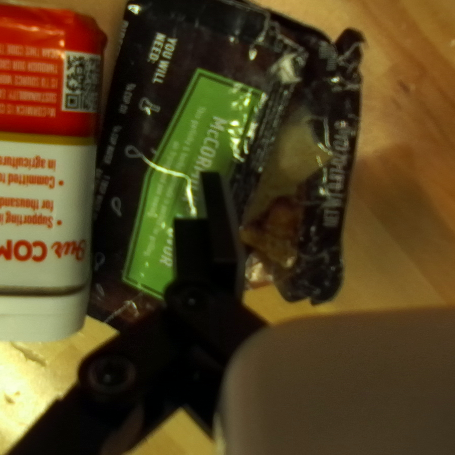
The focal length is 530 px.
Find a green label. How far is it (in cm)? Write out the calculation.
Position in the image: (213, 121)
Edge pixels: (125, 263), (232, 80)
Span in pixels = sqrt((232 - 125)^2 + (263 - 80)^2) = 212 px
Physical span: about 6.2 cm
Distance = focal length * physical span / span in pixels = 530 * 6.2 / 212 = 15.5 cm
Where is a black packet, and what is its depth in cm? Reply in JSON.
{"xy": [236, 85], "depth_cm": 14.9}
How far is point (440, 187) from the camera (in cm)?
18.1
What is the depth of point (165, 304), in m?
0.103
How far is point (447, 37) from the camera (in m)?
0.172
